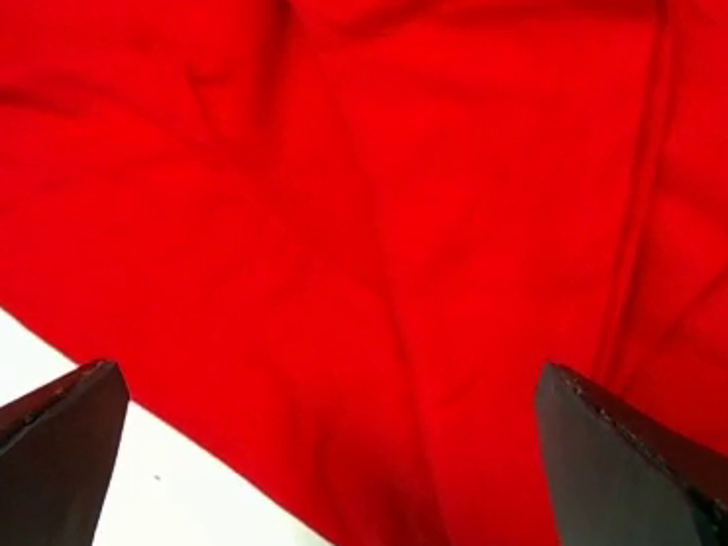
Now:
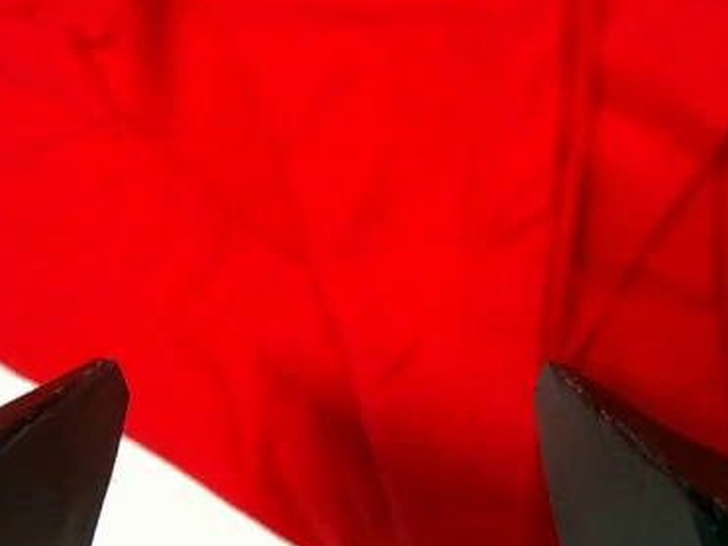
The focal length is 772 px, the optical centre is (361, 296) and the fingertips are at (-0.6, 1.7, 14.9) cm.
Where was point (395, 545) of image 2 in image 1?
[438, 545]
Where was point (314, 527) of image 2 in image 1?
[354, 529]
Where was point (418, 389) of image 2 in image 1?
[474, 413]
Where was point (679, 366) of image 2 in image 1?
[705, 412]
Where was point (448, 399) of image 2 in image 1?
[501, 423]
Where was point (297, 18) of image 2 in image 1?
[402, 85]
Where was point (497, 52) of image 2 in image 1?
[576, 137]
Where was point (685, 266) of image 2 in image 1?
[718, 331]
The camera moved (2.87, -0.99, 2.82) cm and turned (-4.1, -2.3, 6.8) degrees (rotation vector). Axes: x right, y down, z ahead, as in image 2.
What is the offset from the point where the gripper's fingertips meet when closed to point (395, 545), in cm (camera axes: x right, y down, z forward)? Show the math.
Match in image 1: (438, 545)
Lens distortion: small
Corrected for the turn = (438, 545) rotated by (4.1, 2.3, -6.8) degrees = (493, 474)
Disparity in x = 493 - 395 = 98 px
Pixels from centre = 493 - 361 = 132 px
Depth = (focal length · move right - pixels from centre · move ahead) / disparity = (772 · 2.87 - 132 · 2.82) / 98 = (2215.64 - 372.24) / 98 = 1843.4 / 98 = 18.8 cm
Right of the camera = (x - centre x) · depth / focal length = (395 - 361) · 18.8 / 772 = 0.8 cm
Down from the camera = (y - centre y) · depth / focal length = (545 - 296) · 18.8 / 772 = 6.1 cm
From the fingertips = (right, down, depth) - fingertips = (0.8, 6.1, 18.8) - (-0.6, 1.7, 14.9) = (1.4, 4.4, 3.9) cm
Between the fingers? no
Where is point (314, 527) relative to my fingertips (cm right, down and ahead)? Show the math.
Match in image 1: (354, 529)
Lens distortion: small
Corrected for the turn = (354, 529) rotated by (4.1, 2.3, -6.8) degrees = (409, 468)
Disparity in x = 409 - 314 = 95 px
Pixels from centre = 409 - 361 = 48 px
Depth = (focal length · move right - pixels from centre · move ahead) / disparity = (772 · 2.87 - 48 · 2.82) / 95 = (2215.64 - 135.36) / 95 = 2080.28 / 95 = 21.9 cm
Right of the camera = (x - centre x) · depth / focal length = (314 - 361) · 21.9 / 772 = -1.3 cm
Down from the camera = (y - centre y) · depth / focal length = (527 - 296) · 21.9 / 772 = 6.6 cm
From the fingertips = (right, down, depth) - fingertips = (-1.3, 6.6, 21.9) - (-0.6, 1.7, 14.9) = (-0.7, 4.9, 7.0) cm
Between the fingers? no
